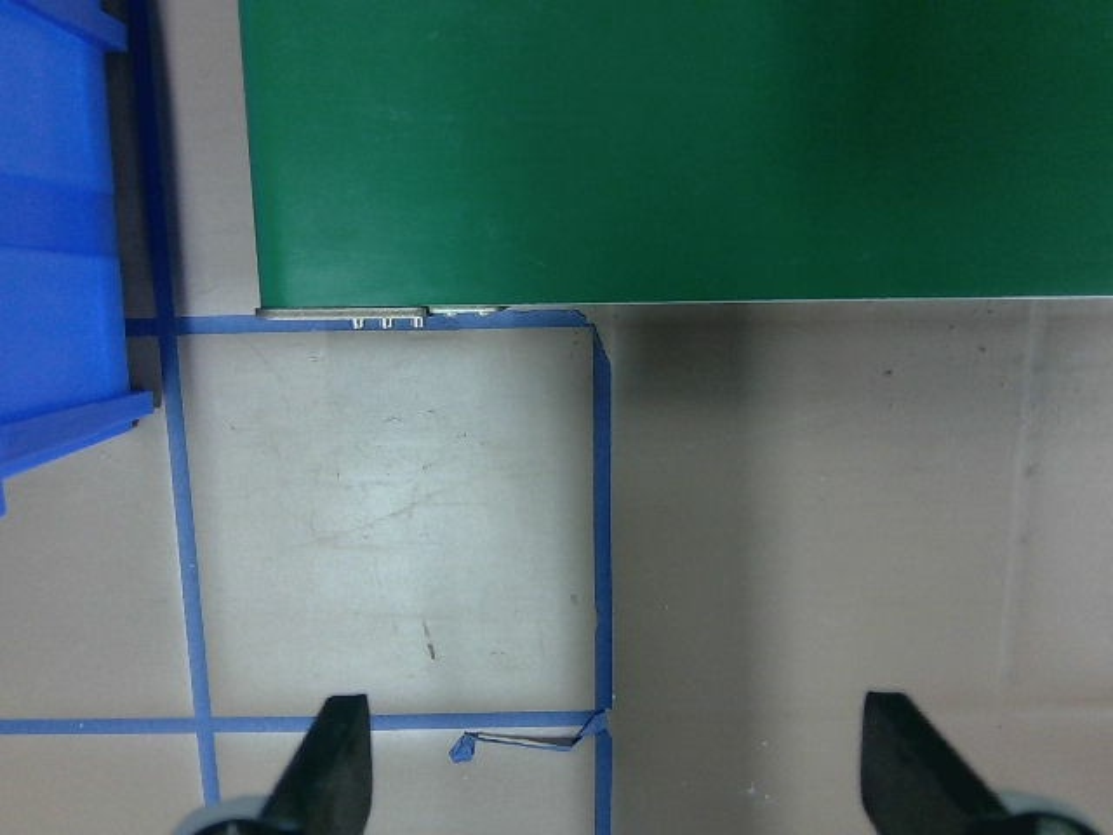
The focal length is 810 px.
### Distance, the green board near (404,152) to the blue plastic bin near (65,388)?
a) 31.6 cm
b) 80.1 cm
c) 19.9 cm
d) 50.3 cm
c)

